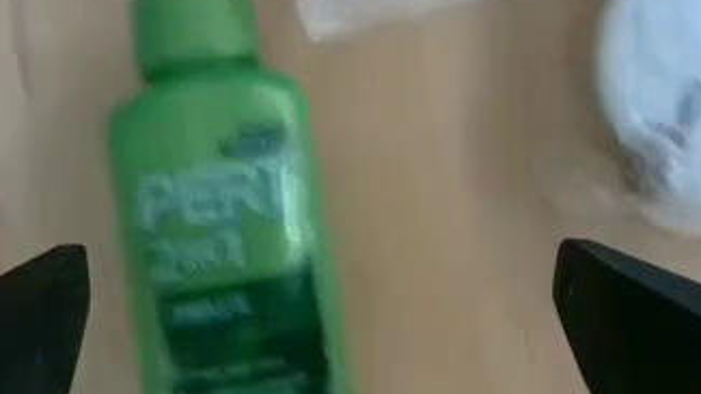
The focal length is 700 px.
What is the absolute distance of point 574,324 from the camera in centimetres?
10.8

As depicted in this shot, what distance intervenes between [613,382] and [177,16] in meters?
0.085

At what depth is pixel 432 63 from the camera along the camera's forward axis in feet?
0.463

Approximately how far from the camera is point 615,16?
127mm

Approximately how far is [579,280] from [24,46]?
0.362 feet

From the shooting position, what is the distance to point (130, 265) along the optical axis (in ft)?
0.365

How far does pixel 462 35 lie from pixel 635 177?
0.042 metres

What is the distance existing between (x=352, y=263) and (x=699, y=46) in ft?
0.234

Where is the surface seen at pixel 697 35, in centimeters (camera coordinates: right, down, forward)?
(5.8, -2.7, 12.3)

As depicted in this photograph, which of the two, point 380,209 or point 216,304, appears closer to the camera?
point 216,304

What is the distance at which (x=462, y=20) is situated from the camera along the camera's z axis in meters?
0.142

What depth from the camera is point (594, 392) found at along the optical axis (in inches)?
4.09

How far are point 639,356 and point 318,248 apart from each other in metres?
0.048

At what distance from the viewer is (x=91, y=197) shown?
13.4 cm

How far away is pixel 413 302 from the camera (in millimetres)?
140

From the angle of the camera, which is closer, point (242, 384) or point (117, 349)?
point (242, 384)

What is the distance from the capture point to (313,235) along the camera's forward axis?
0.114 metres

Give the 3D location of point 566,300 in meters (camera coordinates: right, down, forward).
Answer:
(0.032, 0.016, 0.111)

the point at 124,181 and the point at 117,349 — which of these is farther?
the point at 117,349

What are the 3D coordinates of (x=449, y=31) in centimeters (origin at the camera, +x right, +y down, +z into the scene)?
(1.9, -3.3, 14.1)
